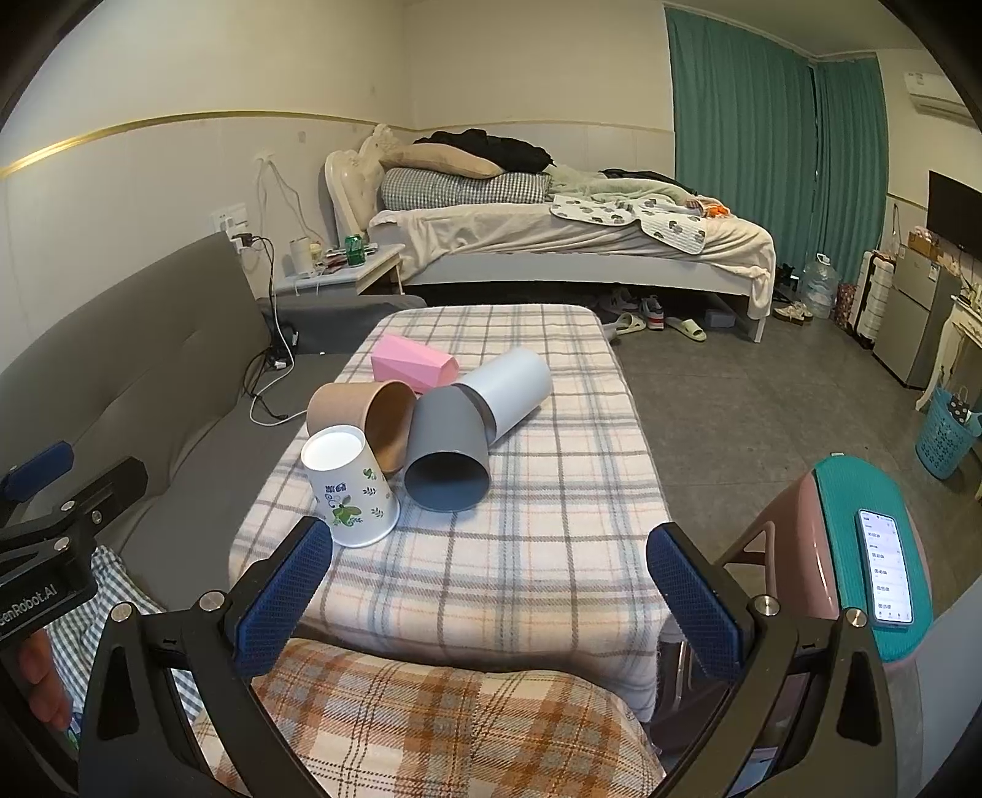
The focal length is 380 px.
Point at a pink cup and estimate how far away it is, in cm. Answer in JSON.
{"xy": [412, 366], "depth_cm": 43.8}
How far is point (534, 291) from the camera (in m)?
2.00
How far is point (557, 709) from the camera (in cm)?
16.6
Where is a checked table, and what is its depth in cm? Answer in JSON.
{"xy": [541, 553], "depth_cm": 27.6}
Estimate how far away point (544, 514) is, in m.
0.31
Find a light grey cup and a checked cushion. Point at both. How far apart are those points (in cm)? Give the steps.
Light grey cup: pixel (513, 390), depth ≈ 36.7 cm
Checked cushion: pixel (430, 725), depth ≈ 15.0 cm
Difference across the image ≈ 19.7 cm
Depth difference = 36.7 − 15.0 = 21.7 cm
Straight-line distance = √(difference across the image² + depth difference²) = √(19.7² + 21.7²) = 29.3 cm
